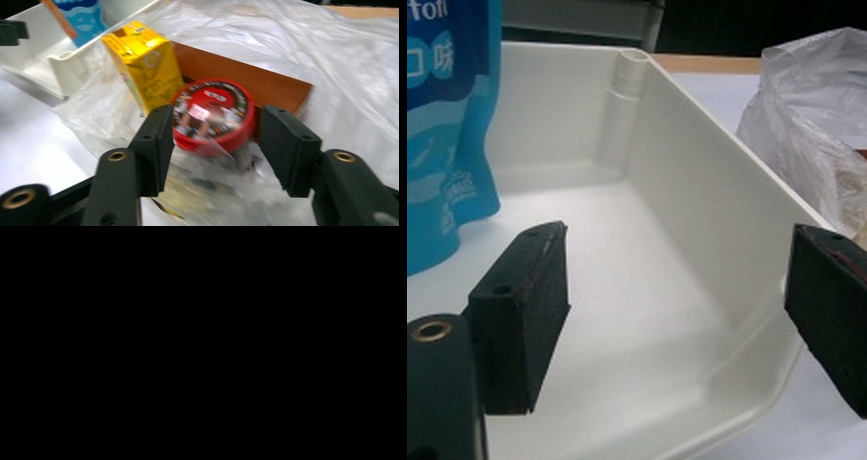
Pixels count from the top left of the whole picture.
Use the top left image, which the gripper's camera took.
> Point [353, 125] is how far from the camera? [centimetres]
20cm
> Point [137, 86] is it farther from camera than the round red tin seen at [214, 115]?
yes
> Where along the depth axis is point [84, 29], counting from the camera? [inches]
15in
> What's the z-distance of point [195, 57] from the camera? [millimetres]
234mm
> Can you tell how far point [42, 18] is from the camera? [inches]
17in
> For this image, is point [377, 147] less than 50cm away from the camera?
yes
